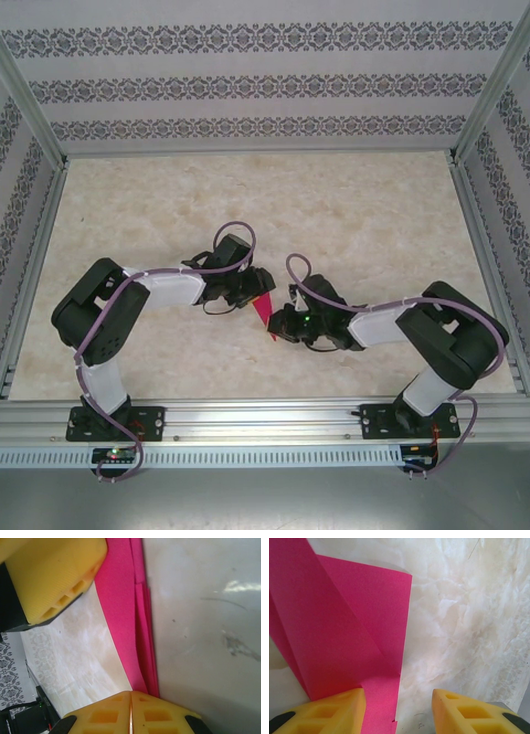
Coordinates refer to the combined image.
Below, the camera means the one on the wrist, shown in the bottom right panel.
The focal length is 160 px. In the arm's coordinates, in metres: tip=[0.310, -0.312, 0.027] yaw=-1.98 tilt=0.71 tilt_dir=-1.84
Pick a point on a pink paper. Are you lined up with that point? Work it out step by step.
Pink paper: at (351, 628)
Going straight down, the gripper lands at: (387, 687)
Gap right in the picture ≈ -0.020 m
Gap up in the picture ≈ 0.043 m
Picture right, in the arm's axes = (cos(yaw), sin(yaw)) = (cos(-1.98), sin(-1.98)) = (-0.398, -0.917)
Picture up, in the arm's axes = (-sin(yaw), cos(yaw)) = (0.917, -0.398)
Move = gap right × picture right + gap up × picture up = -0.020 × (-0.398, -0.917) + 0.043 × (0.917, -0.398) = (0.047, 0.001) m
Goal = tip + move = (0.310, -0.312) + (0.047, 0.001) = (0.357, -0.311) m
Distance to move = √(0.047² + 0.001²) = 0.047 m
Lined up (within 0.02 m)? 0.047 ≥ 0.02, so no
